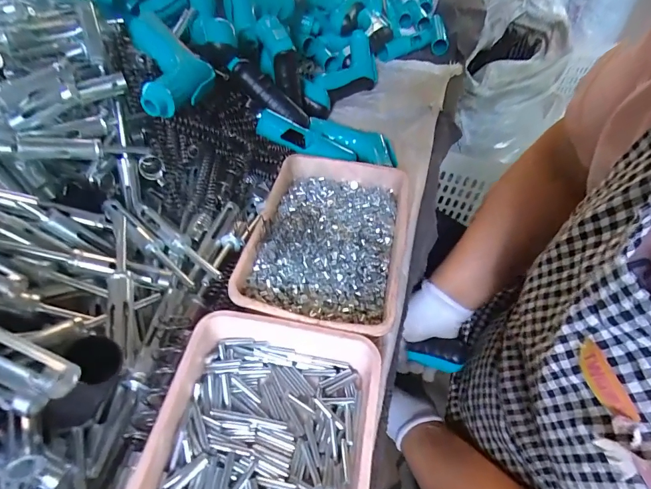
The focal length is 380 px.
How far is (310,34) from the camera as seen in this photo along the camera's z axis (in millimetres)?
654

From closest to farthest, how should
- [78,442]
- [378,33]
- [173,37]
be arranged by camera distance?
[78,442] → [173,37] → [378,33]

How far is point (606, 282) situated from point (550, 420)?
0.106m

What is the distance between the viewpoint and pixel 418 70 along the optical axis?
0.667 m

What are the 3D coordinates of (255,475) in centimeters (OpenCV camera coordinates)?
(-4.6, 15.1, 24.7)

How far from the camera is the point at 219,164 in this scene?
0.412 m

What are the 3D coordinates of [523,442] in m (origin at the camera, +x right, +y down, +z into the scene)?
(0.162, 0.162, 0.308)

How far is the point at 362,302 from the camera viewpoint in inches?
13.02

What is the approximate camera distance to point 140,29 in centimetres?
39.8

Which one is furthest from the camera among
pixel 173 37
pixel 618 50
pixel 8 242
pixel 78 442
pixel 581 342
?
pixel 173 37

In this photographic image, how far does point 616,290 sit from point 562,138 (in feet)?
0.960

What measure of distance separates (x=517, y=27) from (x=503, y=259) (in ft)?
2.877

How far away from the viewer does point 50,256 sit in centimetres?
29.8

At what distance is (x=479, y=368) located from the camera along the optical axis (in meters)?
0.417

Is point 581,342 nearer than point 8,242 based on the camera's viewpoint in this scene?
Yes

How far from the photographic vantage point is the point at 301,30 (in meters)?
0.640

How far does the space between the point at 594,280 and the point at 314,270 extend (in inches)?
8.45

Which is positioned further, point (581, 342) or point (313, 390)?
point (313, 390)

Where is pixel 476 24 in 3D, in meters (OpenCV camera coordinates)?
(0.300, -0.436, 0.747)

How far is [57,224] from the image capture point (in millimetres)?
318

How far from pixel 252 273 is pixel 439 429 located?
0.278 m

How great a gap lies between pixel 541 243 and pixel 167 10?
574 millimetres

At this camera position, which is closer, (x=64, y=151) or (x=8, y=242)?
(x=8, y=242)
